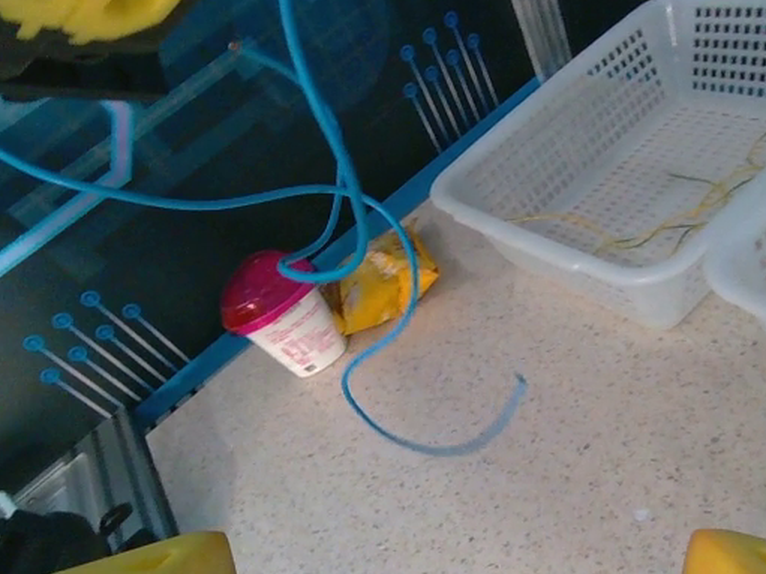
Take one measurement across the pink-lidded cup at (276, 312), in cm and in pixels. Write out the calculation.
Physical size ≈ 12.7 cm
Edge pixels: (235, 271), (329, 365)
Size in the image = √((329 - 235)² + (365 - 271)²) = 133 px
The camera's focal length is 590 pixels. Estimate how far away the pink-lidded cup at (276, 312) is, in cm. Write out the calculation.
Distance = focal length · physical size / size in the image = 590 · 12.7 / 133 = 56.3 cm
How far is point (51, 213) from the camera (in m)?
0.579
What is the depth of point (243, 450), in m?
0.567
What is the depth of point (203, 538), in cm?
8.6
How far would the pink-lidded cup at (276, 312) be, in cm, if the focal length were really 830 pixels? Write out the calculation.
Distance = focal length · physical size / size in the image = 830 · 12.7 / 133 = 79.3 cm
